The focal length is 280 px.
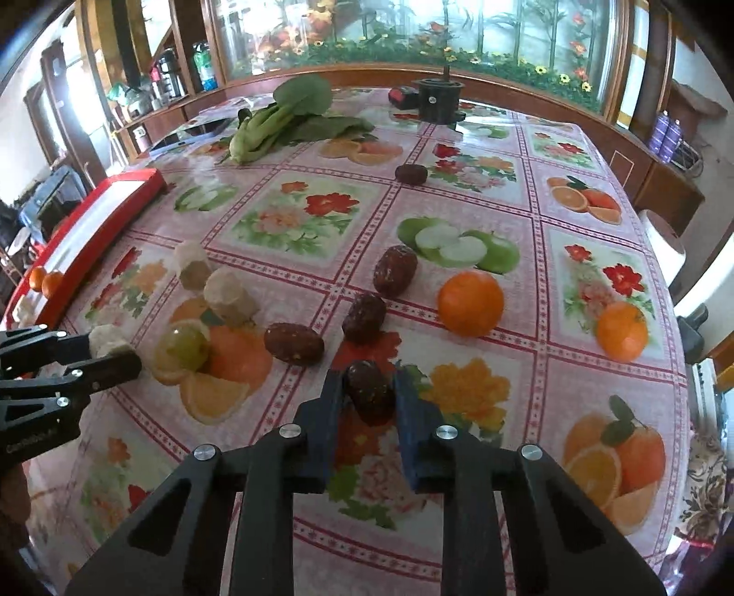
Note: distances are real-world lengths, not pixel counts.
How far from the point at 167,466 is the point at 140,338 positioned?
92 mm

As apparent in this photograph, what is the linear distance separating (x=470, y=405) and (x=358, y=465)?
5.8 centimetres

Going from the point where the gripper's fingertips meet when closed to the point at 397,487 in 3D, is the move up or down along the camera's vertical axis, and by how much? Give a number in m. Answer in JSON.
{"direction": "down", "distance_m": 0.040}

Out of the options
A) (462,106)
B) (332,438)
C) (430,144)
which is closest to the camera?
(332,438)

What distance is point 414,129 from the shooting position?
30.0cm

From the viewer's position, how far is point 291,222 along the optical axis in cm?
19.8

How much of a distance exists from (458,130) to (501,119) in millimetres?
107

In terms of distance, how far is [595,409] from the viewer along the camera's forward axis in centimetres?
10.5

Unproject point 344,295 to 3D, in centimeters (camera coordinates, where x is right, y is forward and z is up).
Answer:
(-1.1, 15.9, 0.6)

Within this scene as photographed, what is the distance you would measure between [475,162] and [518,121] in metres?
0.205

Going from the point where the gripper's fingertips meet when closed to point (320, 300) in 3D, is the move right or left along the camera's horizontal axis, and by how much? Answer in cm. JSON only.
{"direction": "left", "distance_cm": 2.6}

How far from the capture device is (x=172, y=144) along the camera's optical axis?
35.6 cm

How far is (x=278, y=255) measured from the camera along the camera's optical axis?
180 millimetres

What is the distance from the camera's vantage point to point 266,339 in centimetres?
13.0

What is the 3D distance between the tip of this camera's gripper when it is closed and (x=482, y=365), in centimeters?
5.8

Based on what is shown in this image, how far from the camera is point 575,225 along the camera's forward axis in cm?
18.3

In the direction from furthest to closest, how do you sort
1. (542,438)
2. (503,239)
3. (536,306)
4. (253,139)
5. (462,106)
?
(462,106)
(253,139)
(503,239)
(536,306)
(542,438)

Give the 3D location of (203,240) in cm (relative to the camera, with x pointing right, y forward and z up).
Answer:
(-12.9, 19.6, 5.2)

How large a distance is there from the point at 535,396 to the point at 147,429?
211 millimetres

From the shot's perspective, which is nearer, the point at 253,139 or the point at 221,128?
the point at 253,139

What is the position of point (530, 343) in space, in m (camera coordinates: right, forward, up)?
(0.090, 0.134, -0.020)

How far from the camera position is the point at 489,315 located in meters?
0.122

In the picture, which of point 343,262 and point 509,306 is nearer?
point 509,306

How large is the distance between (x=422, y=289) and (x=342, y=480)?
0.357 feet

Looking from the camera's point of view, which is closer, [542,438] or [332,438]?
[332,438]

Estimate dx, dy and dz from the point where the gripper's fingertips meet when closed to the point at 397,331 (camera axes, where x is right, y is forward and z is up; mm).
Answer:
(16, 15, 23)

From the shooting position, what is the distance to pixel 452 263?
16.9cm
